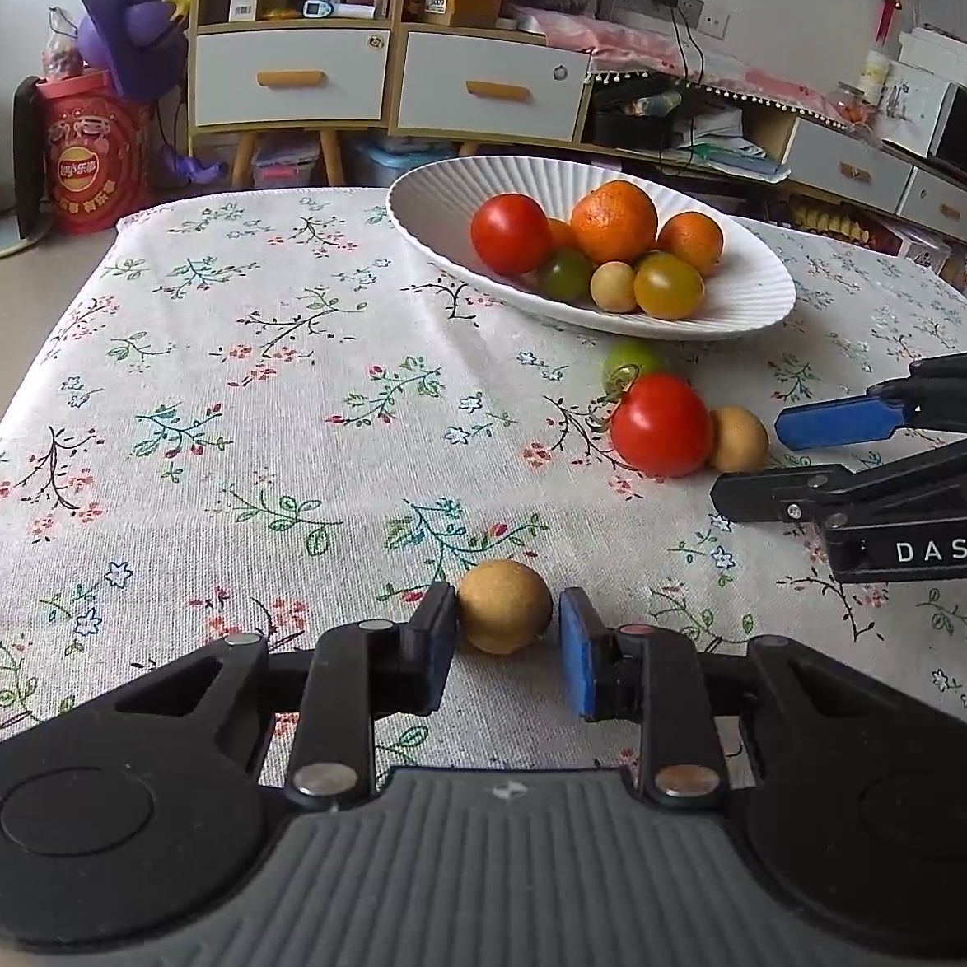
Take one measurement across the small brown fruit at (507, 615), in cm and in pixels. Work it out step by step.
True size ≈ 2.3 cm
Endpoints: (501, 560), (512, 653)
Size in pixels = sqrt((512 - 501)^2 + (653 - 560)^2) = 94 px
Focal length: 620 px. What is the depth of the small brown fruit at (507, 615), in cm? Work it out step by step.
Distance = focal length * true size / size in pixels = 620 * 2.3 / 94 = 15.2 cm
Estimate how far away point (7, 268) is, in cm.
85.1
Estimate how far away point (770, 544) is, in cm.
20.0
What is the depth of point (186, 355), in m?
0.226
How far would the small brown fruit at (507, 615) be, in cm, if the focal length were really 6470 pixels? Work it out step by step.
Distance = focal length * true size / size in pixels = 6470 * 2.3 / 94 = 158.3 cm
